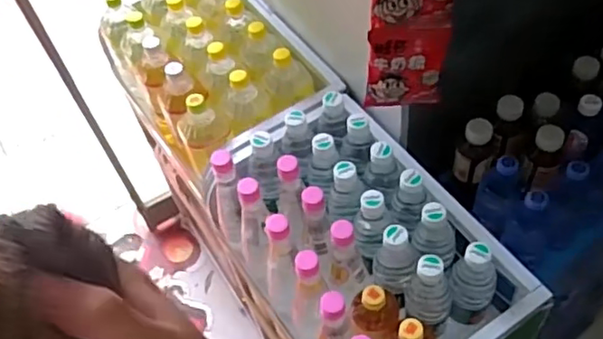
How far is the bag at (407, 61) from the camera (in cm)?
81.0
